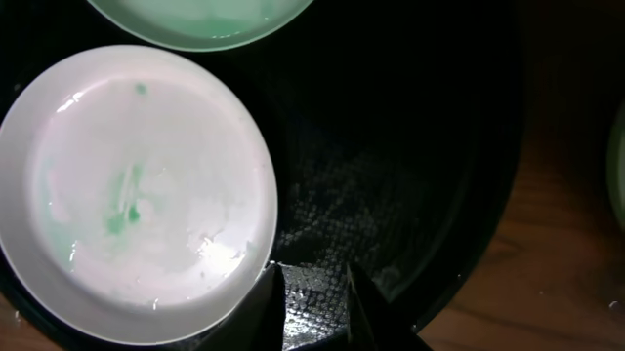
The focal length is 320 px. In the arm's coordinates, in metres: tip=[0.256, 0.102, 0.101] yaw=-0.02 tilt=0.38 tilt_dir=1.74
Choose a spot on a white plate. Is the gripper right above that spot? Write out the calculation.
White plate: pixel (137, 185)
Spot straight below the gripper: (323, 219)
Offset right in the image ≈ -0.123 m
Offset up in the image ≈ 0.020 m
Image right, in the arm's axes = (cos(yaw), sin(yaw)) = (cos(-0.02), sin(-0.02)) = (1.000, -0.020)
Image up, in the arm's axes = (-sin(yaw), cos(yaw)) = (0.020, 1.000)
Move = offset right × image right + offset up × image up = -0.123 × (1.000, -0.020) + 0.020 × (0.020, 1.000) = (-0.123, 0.022) m
Goal = tip + move = (0.256, 0.102) + (-0.123, 0.022) = (0.133, 0.124) m
Length of the move = √((-0.123)² + 0.022²) = 0.125 m
Lined up (within 0.02 m)? 0.125 ≥ 0.02, so no
